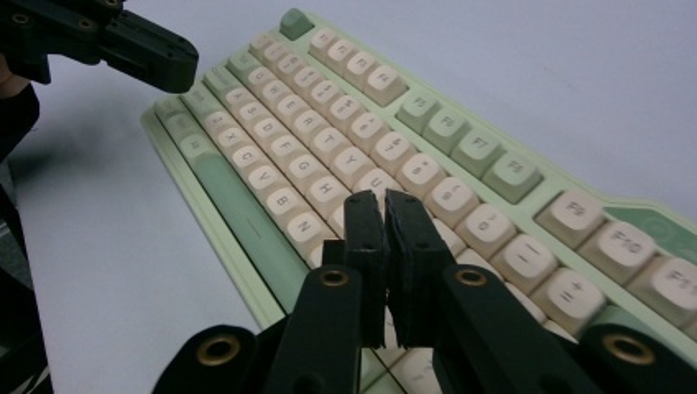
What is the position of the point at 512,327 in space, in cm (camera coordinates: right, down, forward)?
(2.5, 2.0, 5.5)

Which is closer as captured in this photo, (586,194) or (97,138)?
(586,194)

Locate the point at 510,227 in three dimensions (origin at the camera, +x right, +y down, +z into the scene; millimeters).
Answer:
(64, 12, 139)

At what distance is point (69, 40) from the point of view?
16.5cm

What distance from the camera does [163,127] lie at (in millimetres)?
223

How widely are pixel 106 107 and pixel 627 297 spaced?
0.349 m

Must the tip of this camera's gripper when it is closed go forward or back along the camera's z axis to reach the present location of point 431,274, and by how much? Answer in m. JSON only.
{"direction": "back", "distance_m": 0.039}

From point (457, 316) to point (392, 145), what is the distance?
0.397 feet

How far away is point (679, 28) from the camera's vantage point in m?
0.236

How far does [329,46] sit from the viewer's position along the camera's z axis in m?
0.223

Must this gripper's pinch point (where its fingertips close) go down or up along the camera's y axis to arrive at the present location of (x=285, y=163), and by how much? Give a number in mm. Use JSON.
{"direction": "up", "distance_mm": 24}

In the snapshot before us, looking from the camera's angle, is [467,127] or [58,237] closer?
[467,127]

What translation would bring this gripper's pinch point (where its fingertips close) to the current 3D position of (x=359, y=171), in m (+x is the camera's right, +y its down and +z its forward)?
(-0.003, -0.019, 0.059)

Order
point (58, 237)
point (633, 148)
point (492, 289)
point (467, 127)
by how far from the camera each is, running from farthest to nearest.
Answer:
point (58, 237)
point (633, 148)
point (467, 127)
point (492, 289)

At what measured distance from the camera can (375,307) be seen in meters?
0.074

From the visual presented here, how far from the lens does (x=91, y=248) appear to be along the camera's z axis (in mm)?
208

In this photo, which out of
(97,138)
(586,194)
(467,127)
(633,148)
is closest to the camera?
(586,194)

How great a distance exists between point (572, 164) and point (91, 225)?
0.924 ft

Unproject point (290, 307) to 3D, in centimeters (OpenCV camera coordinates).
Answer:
(-2.3, 4.5, 14.5)

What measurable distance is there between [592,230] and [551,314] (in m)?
0.038

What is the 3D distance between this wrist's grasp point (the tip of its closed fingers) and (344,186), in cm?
6.5

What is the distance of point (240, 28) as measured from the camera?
12.63 inches

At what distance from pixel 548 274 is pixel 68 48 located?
232mm

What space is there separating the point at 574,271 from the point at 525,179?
0.040 metres

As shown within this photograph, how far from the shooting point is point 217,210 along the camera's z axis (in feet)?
0.592

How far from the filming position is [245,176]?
185 millimetres

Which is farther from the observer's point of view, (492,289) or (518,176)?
(518,176)
